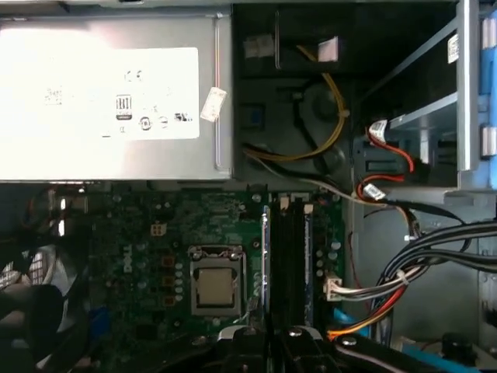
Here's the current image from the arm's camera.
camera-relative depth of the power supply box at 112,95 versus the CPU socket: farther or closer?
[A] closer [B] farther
[A]
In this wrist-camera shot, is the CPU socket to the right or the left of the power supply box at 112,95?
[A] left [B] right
[B]
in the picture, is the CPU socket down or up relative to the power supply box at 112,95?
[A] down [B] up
[A]
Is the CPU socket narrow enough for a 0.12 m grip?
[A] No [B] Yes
[B]
